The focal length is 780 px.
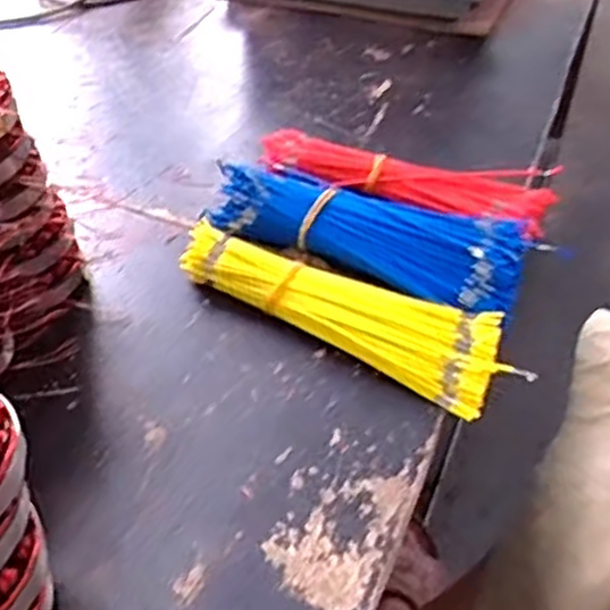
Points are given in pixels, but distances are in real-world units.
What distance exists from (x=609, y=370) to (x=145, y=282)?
1.125 ft

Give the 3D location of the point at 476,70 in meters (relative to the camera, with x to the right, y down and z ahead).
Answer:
(0.186, -0.259, 0.883)

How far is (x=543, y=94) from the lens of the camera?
0.87 meters

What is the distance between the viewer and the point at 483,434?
1.09m

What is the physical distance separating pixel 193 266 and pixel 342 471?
193 millimetres

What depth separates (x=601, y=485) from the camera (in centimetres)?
57.7

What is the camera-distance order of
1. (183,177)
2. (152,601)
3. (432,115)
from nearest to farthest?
(152,601) < (183,177) < (432,115)

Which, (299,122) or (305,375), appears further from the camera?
(299,122)

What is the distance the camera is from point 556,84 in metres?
0.87

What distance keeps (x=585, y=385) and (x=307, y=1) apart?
583 millimetres

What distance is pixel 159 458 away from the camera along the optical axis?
20.19 inches

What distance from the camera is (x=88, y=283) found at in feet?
2.02

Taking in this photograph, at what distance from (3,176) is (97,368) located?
6.14 inches

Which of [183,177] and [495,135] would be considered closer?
[183,177]

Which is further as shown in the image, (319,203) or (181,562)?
(319,203)

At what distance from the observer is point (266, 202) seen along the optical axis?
63.9 centimetres

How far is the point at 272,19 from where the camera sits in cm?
94.7

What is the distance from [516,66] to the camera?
2.931ft

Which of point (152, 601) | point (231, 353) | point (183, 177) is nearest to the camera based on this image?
point (152, 601)

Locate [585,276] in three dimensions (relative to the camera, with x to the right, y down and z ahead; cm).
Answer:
(49.8, -6.0, 153.4)

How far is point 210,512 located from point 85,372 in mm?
148

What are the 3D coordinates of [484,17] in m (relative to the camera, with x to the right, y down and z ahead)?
(0.204, -0.331, 0.915)

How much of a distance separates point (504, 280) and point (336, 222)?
128 millimetres
